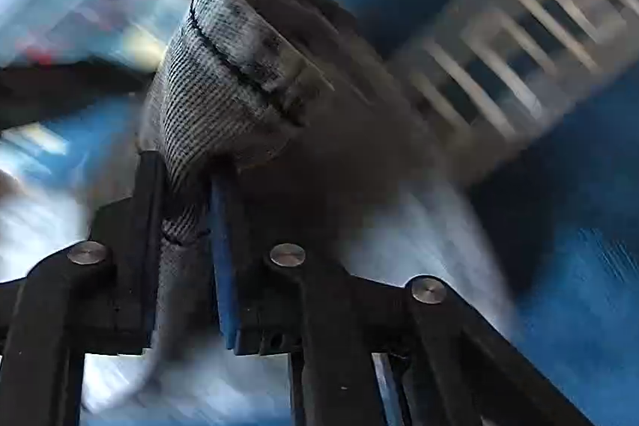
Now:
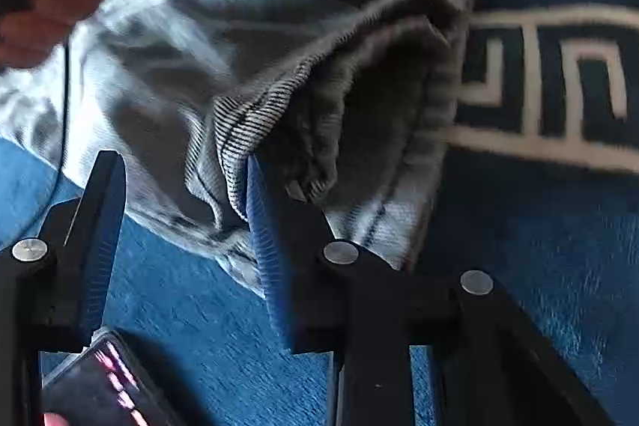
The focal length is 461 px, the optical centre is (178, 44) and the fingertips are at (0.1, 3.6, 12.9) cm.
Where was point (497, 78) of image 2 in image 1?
[443, 103]
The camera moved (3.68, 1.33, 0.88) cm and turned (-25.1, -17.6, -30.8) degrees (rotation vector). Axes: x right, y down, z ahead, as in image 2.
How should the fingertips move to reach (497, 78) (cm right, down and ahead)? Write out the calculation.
Same point in image 1: (443, 103)
Lens distortion: too large to triangulate
Depth by eye ≈ 13.5 cm
Right of the camera ≈ 11.3 cm
Down from the camera ≈ 1.2 cm
Offset = (right, down, depth) - fingertips = (11.3, 1.2, 13.5) - (0.1, 3.6, 12.9) = (11.2, -2.4, 0.6) cm
Between the fingers? no
